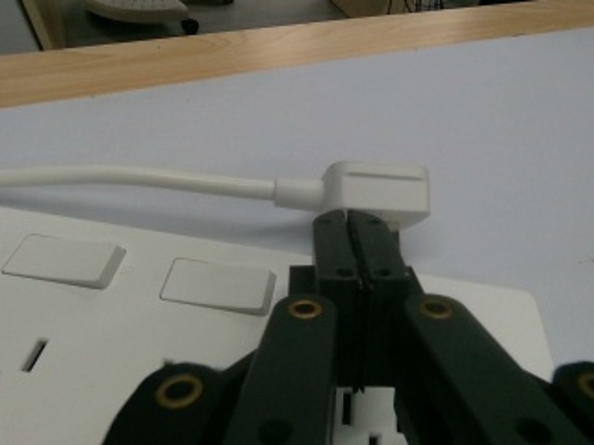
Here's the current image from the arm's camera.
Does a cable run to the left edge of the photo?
Yes, a cable runs to the left edge of the photo.

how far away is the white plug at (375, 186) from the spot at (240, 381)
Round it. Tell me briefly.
Just about 0.09m.

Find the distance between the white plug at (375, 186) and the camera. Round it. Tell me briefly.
Roughly 0.13m.

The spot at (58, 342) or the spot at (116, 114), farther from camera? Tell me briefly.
Probably the spot at (116, 114).

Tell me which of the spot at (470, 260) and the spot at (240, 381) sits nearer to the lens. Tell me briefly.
The spot at (240, 381) is closer.

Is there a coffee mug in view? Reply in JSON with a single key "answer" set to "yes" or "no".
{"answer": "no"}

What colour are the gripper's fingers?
The gripper's fingers are black.

